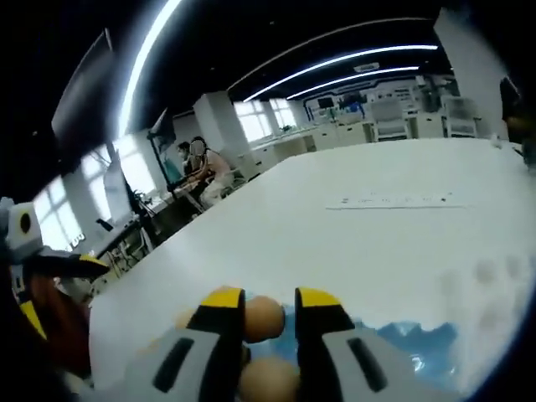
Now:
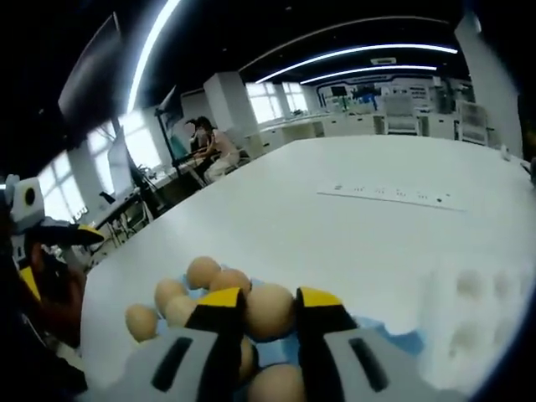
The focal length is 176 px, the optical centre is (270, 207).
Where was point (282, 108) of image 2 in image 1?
[271, 125]
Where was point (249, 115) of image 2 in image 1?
[240, 134]
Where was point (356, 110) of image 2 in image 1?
[344, 120]
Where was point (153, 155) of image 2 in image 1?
[148, 180]
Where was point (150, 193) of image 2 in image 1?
[149, 219]
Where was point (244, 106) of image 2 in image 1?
[234, 126]
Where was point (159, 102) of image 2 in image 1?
[151, 125]
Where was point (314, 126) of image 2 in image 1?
[305, 141]
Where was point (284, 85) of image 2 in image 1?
[271, 101]
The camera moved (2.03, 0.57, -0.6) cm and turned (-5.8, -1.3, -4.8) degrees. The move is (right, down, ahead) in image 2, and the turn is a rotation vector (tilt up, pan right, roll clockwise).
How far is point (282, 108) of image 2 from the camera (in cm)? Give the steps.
Match in image 1: (271, 125)
Lens distortion: too large to triangulate
Estimated depth ≈ 547.3 cm
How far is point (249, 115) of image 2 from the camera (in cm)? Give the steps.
Match in image 1: (240, 134)
Lens distortion: too large to triangulate
Estimated depth ≈ 403.1 cm
